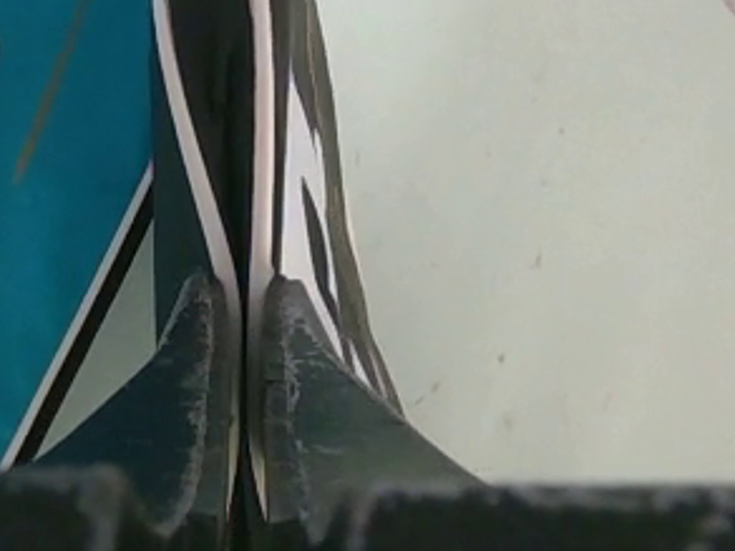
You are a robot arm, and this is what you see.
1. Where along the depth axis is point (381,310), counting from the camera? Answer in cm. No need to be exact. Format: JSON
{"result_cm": 42}
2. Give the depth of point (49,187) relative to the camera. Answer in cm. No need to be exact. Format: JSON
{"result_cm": 27}
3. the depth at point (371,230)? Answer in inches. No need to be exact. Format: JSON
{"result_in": 16}
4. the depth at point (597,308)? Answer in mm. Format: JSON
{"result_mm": 535}
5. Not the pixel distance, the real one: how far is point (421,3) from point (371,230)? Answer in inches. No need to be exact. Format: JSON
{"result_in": 4}
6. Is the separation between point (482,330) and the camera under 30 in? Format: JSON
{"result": true}
